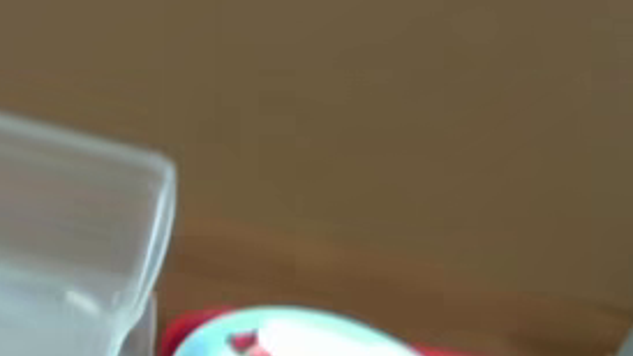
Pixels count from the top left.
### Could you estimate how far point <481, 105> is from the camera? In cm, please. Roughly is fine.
63 centimetres

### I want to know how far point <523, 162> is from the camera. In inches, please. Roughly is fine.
26 inches

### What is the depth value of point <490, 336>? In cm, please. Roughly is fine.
60 centimetres

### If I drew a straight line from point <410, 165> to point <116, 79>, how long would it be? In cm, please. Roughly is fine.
25 centimetres

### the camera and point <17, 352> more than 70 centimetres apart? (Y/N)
N

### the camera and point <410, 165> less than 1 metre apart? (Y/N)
Y

